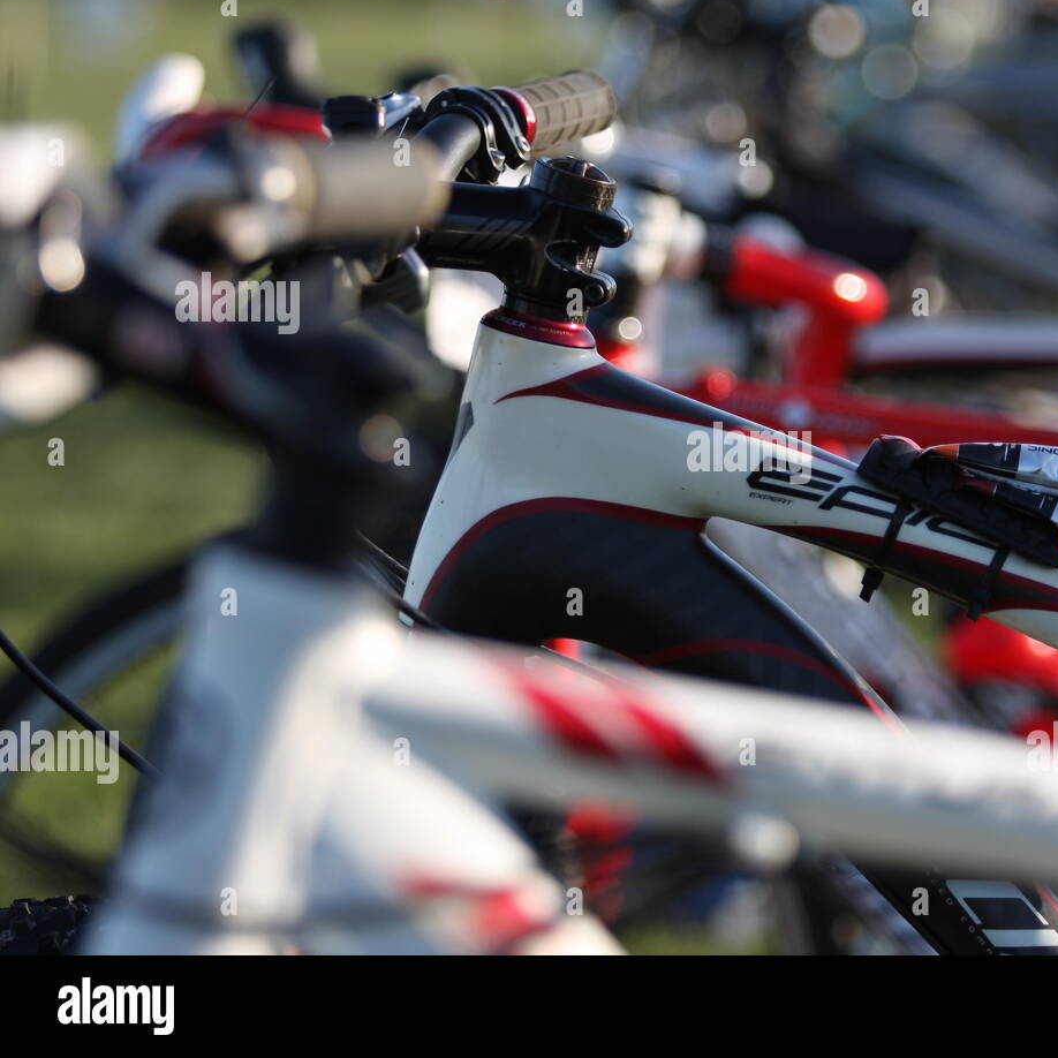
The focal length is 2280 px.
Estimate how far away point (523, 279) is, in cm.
101.6
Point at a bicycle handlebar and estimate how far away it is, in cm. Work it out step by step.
Position in the image: (514, 121)
Edges: (425, 142), (613, 97)
Span in pixels = sqrt((613 - 425)^2 + (142 - 97)^2) = 193 px
Real span: about 8.8 cm
Depth = focal length * real span / span in pixels = 2280 * 8.8 / 193 = 104.0 cm
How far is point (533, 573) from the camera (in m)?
1.038
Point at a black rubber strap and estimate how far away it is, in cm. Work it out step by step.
Position in the image: (884, 550)
Edges: (863, 599), (907, 499)
Span in pixels = sqrt((907 - 863)^2 + (599 - 499)^2) = 109 px
Real span: about 5.0 cm
Depth = focal length * real span / span in pixels = 2280 * 5.0 / 109 = 104.6 cm
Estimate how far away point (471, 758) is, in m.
0.765
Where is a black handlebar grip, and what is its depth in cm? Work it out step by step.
Position in the image: (568, 108)
Edges: (533, 116), (613, 95)
Span in pixels = sqrt((613 - 533)^2 + (116 - 95)^2) = 83 px
Real span: about 4.1 cm
Depth = focal length * real span / span in pixels = 2280 * 4.1 / 83 = 112.6 cm
